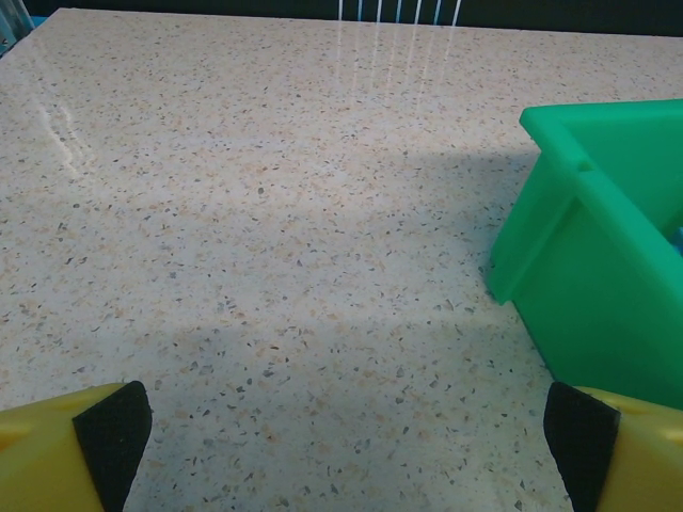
(1) Which lies at a shorter distance from the camera: the spot at pixel (184, 160) or the green bin @ (597, 278)?
A) the green bin @ (597, 278)
B) the spot at pixel (184, 160)
Solution: A
(2) Tell me the distance from the camera to the spot at pixel (115, 395).
A) 116 mm
B) 82 mm
Solution: B
(3) Depth estimate for the spot at pixel (241, 133), please.
A) 921 mm
B) 501 mm
C) 272 mm
Solution: C
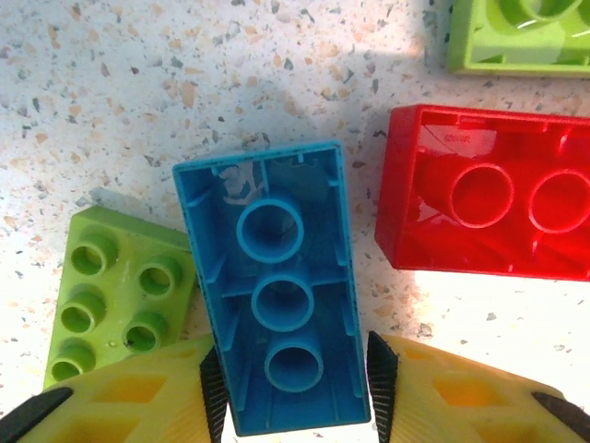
(4) Tell me the distance from the camera to the upturned blue brick @ (272, 278).
A) 51 mm
B) 78 mm
Solution: B
(5) Depth estimate for the spot at pixel (427, 137), please.
A) 141 mm
B) 31 mm
C) 51 mm
D) 85 mm
Solution: D
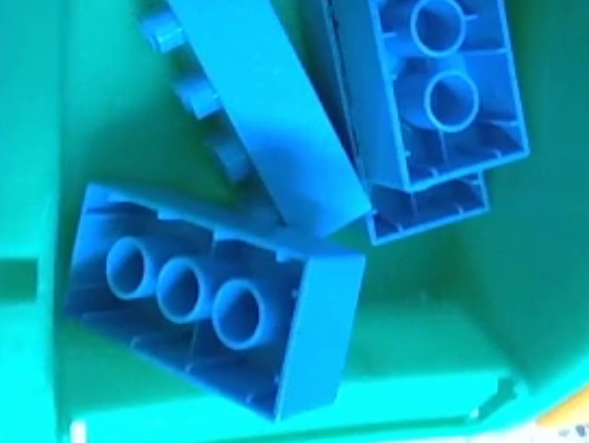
(6) Tell me the distance from the camera to the green bin @ (35, 29).
A) 429 mm
B) 123 mm
C) 66 mm
D) 230 mm
Solution: B
(7) Depth estimate for the spot at pixel (105, 400), please.
A) 172 mm
B) 99 mm
C) 300 mm
Solution: A
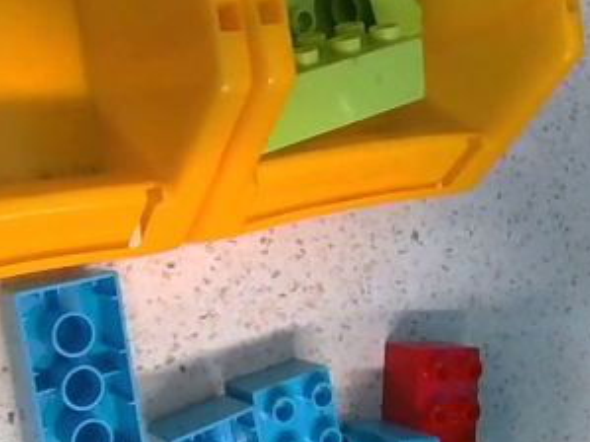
(8) Tell me the distance from the camera to the spot at pixel (192, 105).
A) 188 mm
B) 118 mm
C) 47 mm
D) 74 mm
Solution: A
(9) Depth estimate for the spot at pixel (139, 413), please.
A) 223 mm
B) 1555 mm
C) 813 mm
D) 426 mm
Solution: A
